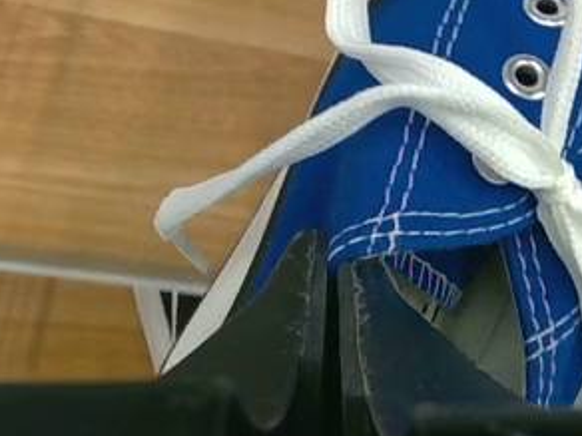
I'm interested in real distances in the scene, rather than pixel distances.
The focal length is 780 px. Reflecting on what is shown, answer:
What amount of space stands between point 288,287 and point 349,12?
61mm

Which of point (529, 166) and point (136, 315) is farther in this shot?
point (136, 315)

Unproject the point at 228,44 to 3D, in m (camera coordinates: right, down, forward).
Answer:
(-0.022, -0.062, 0.275)

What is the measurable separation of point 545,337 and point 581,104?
45 millimetres

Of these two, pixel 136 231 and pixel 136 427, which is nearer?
pixel 136 427

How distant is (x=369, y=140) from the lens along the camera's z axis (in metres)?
0.139

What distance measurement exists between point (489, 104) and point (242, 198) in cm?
11.5

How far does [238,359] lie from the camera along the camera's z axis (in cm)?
8.7

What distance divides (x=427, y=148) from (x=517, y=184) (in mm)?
18

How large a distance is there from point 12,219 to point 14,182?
0.041ft

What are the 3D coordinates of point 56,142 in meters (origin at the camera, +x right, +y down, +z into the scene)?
(-0.069, -0.023, 0.232)

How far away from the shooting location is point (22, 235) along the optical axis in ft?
0.699

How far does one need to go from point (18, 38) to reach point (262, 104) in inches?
3.20

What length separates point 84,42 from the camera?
0.258m

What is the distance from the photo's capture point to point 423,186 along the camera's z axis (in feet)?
0.442

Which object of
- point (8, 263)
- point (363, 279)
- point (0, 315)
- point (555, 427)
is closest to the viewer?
point (555, 427)

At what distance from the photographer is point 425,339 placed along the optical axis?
9.3 cm

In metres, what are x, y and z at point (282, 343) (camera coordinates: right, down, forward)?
(-0.001, 0.014, 0.091)

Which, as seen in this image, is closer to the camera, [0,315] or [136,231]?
[136,231]

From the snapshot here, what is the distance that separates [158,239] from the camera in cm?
22.3

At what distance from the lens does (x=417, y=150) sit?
13.7cm

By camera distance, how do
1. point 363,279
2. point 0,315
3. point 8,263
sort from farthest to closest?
point 0,315 → point 8,263 → point 363,279

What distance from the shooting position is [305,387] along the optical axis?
8.0 centimetres
